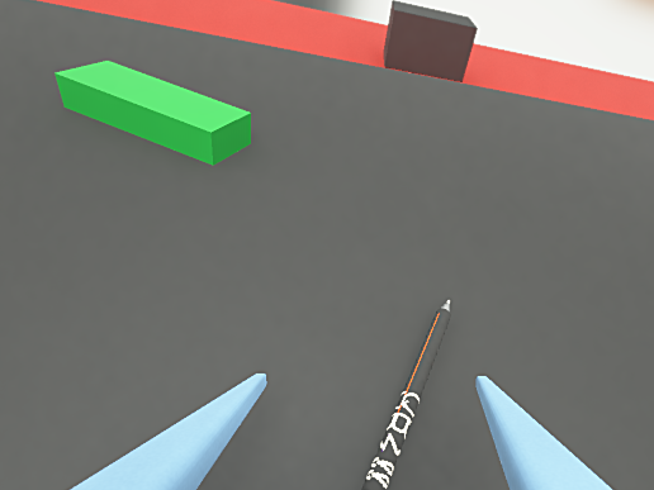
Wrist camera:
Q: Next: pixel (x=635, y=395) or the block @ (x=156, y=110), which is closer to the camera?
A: pixel (x=635, y=395)
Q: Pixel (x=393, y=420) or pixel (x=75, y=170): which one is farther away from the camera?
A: pixel (x=75, y=170)
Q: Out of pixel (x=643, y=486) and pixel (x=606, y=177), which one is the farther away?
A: pixel (x=606, y=177)
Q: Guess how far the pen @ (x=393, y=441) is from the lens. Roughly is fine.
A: approx. 0.15 meters
